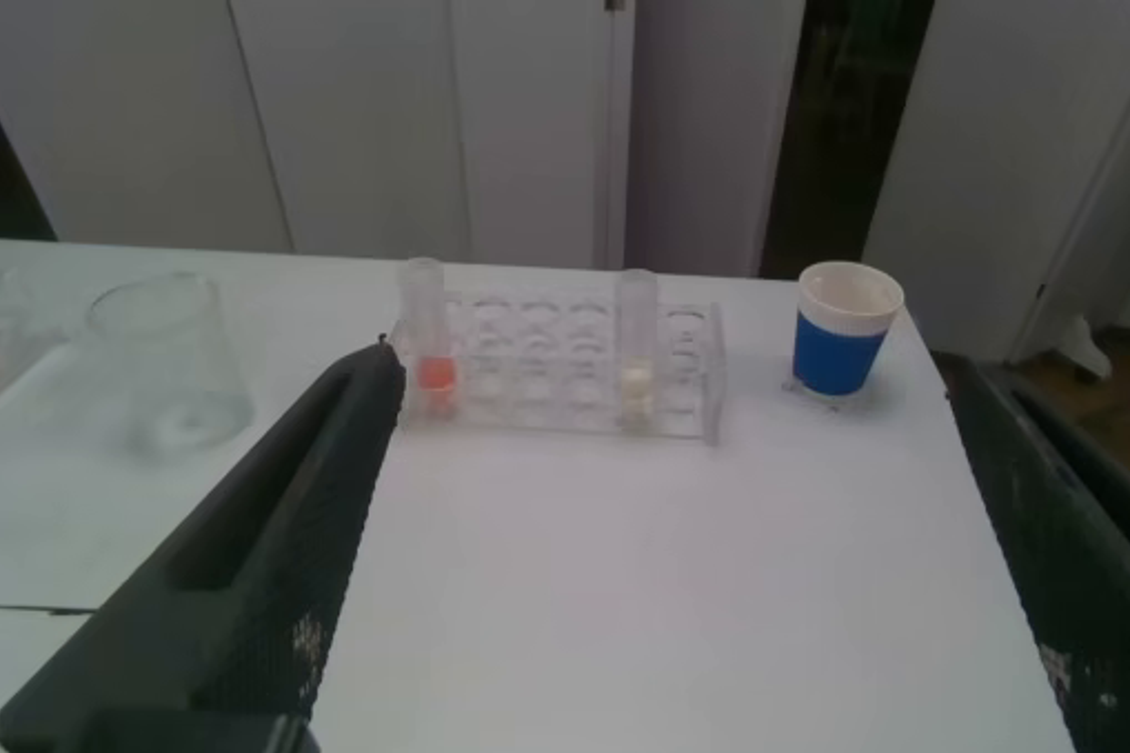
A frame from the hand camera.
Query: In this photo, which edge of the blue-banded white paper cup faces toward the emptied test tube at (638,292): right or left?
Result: Left
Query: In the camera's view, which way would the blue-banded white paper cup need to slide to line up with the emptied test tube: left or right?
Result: Left
